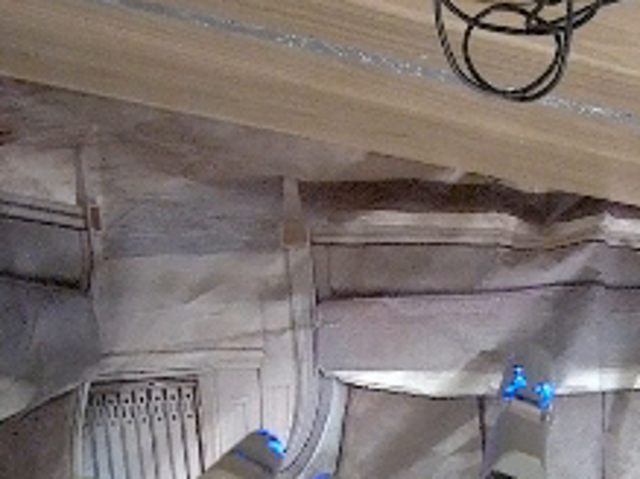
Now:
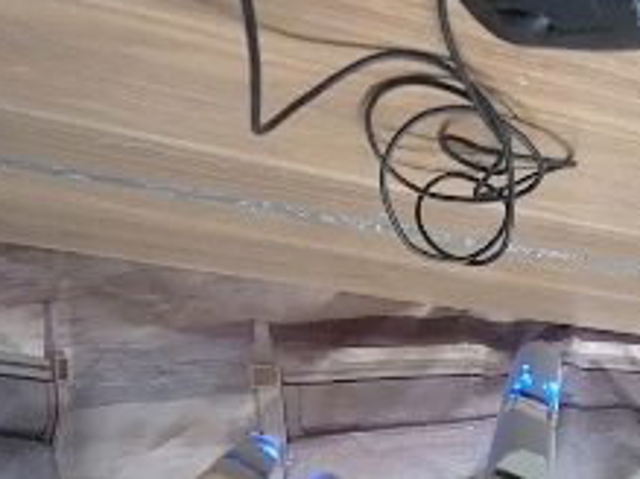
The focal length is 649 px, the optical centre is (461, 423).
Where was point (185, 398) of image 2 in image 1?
[216, 253]
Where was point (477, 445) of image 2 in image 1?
[502, 317]
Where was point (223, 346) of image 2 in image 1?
[253, 202]
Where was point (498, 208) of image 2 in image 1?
[549, 43]
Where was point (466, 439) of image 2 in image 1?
[491, 311]
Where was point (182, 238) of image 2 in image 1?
[213, 80]
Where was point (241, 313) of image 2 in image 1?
[270, 169]
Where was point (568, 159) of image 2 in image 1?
out of view
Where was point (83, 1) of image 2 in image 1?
out of view
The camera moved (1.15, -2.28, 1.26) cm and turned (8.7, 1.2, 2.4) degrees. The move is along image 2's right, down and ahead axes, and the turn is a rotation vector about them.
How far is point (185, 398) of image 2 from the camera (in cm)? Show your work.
Same point in image 1: (216, 253)
Lens distortion: small, but non-square pixels can throw off triangulation
Depth by eye: about 62.1 cm
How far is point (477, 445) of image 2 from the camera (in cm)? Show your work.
Same point in image 1: (502, 317)
Lens distortion: small, but non-square pixels can throw off triangulation
Depth by eye: about 74.0 cm
